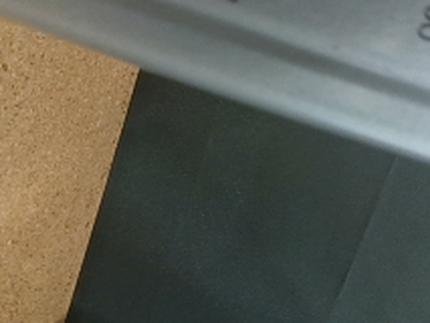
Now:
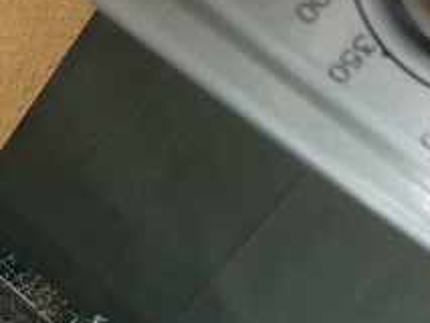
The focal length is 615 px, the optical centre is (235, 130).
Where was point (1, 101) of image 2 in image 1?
[69, 224]
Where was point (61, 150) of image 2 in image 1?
[136, 251]
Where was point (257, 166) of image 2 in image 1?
[329, 204]
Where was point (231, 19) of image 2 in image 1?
[357, 63]
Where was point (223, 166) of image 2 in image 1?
[296, 215]
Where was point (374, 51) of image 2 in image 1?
out of view
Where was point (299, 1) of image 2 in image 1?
[418, 23]
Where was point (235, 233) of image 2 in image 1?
[330, 276]
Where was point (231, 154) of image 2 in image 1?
[299, 201]
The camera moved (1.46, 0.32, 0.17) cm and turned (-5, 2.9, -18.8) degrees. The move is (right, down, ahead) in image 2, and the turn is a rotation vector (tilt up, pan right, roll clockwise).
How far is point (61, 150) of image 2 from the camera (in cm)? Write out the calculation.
Match in image 1: (136, 251)
Lens distortion: small
Without the rotation = (136, 251) rotated by (5, -2.9, 18.8) degrees = (80, 155)
Disparity in x = 80 - 61 = 19 px
Pixels from centre = 80 - 235 = -155 px
Depth = (focal length * move right - pixels from centre * move ahead) / disparity = (615 * 1.46 - (-155) * 0.17) / 19 = (897.9 - (-26.35)) / 19 = 924.25 / 19 = 48.6 cm
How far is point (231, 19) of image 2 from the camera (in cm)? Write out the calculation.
Match in image 1: (357, 63)
Lens distortion: small
Without the rotation = (357, 63) rotated by (5, -2.9, 18.8) degrees = (350, 48)
Disparity in x = 350 - 231 = 119 px
Pixels from centre = 350 - 235 = 115 px
Depth = (focal length * move right - pixels from centre * move ahead) / disparity = (615 * 1.46 - 115 * 0.17) / 119 = (897.9 - 19.55) / 119 = 878.35 / 119 = 7.4 cm
